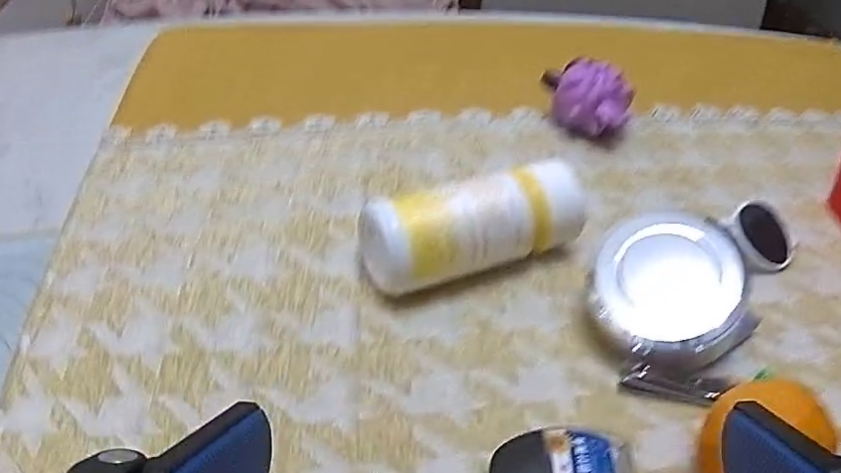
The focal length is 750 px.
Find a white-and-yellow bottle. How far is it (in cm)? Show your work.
Location: (469, 226)
Edge pixels: (359, 255), (586, 202)
Apparent size = √((586 - 359)² + (255 - 202)²) = 233 px
Actual size ≈ 11.5 cm
Depth = focal length · actual size / apparent size = 750 · 11.5 / 233 = 37.0 cm
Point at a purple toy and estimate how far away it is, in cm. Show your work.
Location: (590, 96)
Edge pixels: (551, 99), (632, 99)
Apparent size = 632 - 551 = 81 px
Actual size ≈ 5.4 cm
Depth = focal length · actual size / apparent size = 750 · 5.4 / 81 = 50.0 cm
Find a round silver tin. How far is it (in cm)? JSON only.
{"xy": [663, 282], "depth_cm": 32.7}
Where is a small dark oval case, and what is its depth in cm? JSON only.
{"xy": [564, 470], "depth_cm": 26.1}
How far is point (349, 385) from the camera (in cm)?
30.6
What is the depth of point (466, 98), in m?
0.522
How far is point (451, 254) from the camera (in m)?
0.339
